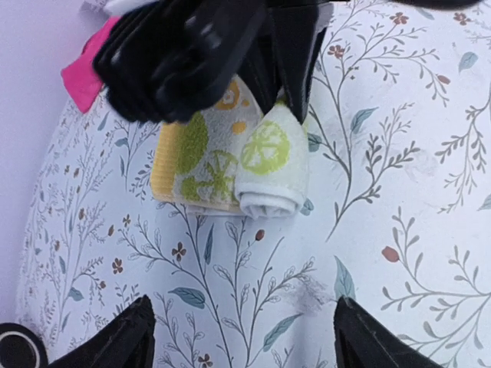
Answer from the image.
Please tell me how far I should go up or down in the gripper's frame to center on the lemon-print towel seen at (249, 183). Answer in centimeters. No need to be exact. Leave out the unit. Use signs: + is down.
-3

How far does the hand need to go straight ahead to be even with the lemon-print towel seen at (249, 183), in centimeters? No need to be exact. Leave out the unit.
6

